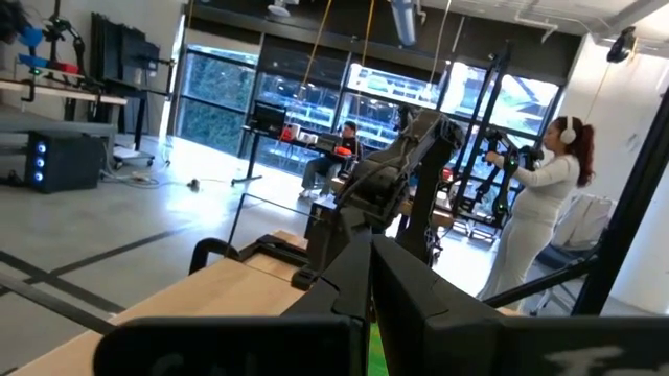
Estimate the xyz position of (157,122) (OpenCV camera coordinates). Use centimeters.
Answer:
(-271.7, -103.9, 506.4)

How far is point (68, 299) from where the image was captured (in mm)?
1750

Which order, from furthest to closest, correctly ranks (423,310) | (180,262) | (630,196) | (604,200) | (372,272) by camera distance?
1. (604,200)
2. (180,262)
3. (630,196)
4. (372,272)
5. (423,310)

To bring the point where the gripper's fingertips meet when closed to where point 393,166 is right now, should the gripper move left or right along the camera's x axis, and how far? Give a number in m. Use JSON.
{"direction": "right", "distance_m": 0.064}

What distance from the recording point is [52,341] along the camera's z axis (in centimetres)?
147.1

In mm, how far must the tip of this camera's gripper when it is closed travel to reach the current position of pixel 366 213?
322

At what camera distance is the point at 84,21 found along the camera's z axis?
390.0 cm

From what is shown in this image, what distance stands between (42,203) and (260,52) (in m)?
3.414

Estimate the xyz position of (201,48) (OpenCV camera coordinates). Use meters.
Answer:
(-2.096, -2.197, 5.159)

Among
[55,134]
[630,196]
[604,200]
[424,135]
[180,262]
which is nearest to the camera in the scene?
[424,135]

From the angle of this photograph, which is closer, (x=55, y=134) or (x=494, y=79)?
(x=55, y=134)

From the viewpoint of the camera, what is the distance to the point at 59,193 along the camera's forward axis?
2943 millimetres

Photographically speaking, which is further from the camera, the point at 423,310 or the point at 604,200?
the point at 604,200

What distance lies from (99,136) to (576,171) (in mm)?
4108

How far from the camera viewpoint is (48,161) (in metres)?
2.807

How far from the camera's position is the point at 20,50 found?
2.765 m

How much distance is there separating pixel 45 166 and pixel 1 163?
1.653 feet

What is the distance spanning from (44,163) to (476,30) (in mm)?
5033

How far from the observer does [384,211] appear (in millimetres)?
431

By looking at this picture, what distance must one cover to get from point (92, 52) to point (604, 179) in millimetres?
6254

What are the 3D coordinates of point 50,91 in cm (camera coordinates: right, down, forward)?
(-236.0, -82.5, 275.1)

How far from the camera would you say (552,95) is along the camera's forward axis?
14.472 feet

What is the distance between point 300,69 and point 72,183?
3.172m

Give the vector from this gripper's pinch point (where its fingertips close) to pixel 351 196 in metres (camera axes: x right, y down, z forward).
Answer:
(0.008, -0.012, 0.340)

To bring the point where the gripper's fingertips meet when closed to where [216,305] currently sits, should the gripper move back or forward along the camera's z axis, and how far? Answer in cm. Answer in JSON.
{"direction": "forward", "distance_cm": 41.8}

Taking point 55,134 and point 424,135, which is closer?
point 424,135

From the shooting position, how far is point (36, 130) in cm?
277.3
